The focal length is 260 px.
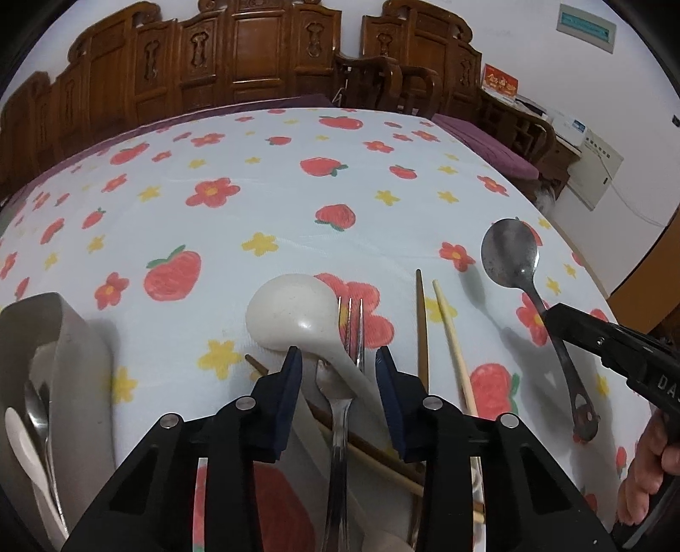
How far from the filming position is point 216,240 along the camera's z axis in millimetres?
190

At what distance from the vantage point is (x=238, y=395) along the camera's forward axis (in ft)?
0.410

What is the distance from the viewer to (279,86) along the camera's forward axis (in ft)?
2.682

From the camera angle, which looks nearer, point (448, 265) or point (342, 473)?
point (342, 473)

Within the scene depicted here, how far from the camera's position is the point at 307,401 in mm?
129

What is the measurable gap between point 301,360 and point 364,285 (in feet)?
0.271

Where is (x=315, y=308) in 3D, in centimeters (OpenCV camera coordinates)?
(-1.2, 1.1, 13.7)

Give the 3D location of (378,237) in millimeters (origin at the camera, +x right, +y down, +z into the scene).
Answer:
(32, -43, 212)

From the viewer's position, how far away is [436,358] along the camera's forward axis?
15.3 centimetres

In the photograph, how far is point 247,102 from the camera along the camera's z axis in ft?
2.677

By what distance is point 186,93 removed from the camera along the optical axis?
702 millimetres

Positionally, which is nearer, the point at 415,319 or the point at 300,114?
the point at 415,319

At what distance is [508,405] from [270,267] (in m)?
0.192

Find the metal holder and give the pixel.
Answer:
(80,339)

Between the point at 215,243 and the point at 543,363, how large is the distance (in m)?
0.280

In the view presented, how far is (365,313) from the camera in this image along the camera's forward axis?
167 millimetres

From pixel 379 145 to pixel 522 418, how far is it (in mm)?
372

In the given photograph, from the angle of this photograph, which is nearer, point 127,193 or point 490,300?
point 490,300
